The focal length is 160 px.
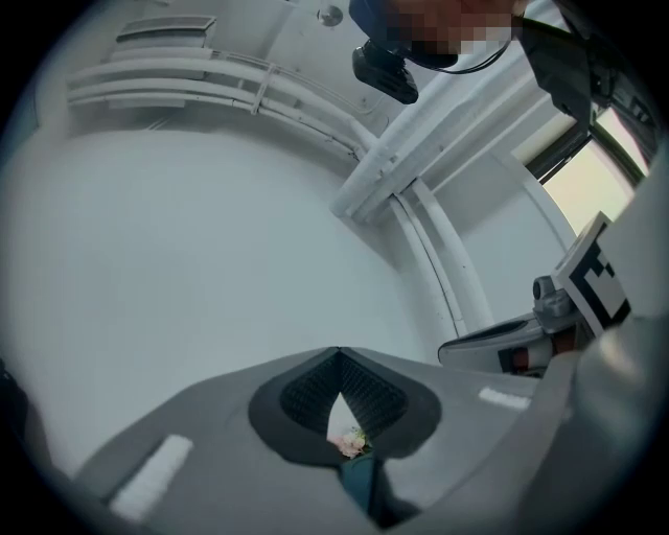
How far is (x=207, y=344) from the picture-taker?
38.0cm

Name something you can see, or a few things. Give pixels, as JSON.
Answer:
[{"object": "green box", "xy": [360, 482]}]

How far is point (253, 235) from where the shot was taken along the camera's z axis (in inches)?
25.46

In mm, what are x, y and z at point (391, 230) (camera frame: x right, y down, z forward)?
(461, -312, 1248)

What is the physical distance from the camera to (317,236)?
0.860m

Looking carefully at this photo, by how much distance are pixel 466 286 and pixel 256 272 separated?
2.996 ft

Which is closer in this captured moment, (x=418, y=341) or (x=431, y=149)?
(x=431, y=149)

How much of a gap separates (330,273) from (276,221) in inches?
15.15

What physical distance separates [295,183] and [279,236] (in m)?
0.516

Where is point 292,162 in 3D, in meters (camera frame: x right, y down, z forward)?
(-0.352, -0.853, 1.110)

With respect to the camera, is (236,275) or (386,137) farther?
(386,137)

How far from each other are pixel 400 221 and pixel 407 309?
59.1 centimetres

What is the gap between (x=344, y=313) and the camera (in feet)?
2.355

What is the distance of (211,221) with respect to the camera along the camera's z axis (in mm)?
559

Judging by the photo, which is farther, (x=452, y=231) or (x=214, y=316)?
(x=452, y=231)

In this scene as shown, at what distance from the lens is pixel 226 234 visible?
1.890 feet

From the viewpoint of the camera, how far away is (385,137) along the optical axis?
0.659m

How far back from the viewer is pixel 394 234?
4.003 feet
